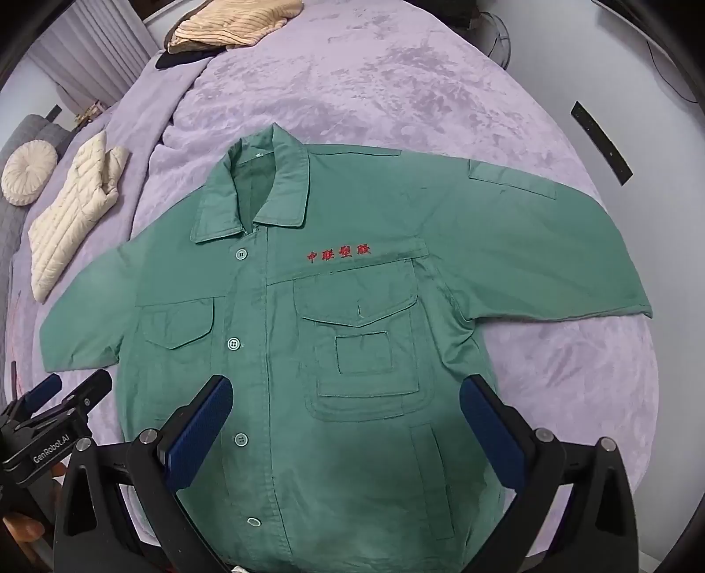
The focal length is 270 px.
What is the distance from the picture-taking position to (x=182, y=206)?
1.199 ft

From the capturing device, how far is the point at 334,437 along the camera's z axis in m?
0.25

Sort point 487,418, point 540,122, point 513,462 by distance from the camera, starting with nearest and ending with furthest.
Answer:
point 513,462
point 487,418
point 540,122

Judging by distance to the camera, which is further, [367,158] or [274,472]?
[367,158]

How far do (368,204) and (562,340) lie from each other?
27.7 centimetres

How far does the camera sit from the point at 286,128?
0.37 meters

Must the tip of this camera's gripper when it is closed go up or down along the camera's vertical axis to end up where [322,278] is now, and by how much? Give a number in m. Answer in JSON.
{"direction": "up", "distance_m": 0.063}

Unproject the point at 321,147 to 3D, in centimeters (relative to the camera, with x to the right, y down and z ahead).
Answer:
(-3.5, -22.0, 34.2)

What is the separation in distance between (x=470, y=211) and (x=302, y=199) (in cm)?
20.9

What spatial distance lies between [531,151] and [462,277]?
243mm

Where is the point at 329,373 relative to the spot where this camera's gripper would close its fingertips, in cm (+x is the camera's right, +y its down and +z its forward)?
(-1.9, 3.8, 15.0)

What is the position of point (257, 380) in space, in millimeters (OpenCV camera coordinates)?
(-99, 87, 287)

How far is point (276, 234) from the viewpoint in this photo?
0.34 metres

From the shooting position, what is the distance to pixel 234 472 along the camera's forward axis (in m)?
0.25

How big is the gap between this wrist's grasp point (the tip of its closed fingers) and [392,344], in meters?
0.16

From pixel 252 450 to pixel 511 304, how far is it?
12.53 inches

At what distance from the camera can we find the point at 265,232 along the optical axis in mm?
340

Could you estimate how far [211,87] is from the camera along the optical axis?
0.48m

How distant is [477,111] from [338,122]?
0.23 metres

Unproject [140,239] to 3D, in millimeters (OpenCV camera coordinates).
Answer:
(-355, -108, 363)

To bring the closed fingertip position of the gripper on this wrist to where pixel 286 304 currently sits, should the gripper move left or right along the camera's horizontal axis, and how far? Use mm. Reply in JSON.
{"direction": "left", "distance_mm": 69}

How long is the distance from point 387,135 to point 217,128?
351mm

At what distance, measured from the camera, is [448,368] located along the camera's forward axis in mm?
256

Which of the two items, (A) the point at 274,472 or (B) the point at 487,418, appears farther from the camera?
(A) the point at 274,472

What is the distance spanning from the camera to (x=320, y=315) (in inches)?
11.62

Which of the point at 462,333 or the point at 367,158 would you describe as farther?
the point at 367,158

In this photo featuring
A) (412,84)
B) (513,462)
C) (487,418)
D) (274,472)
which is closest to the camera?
(513,462)
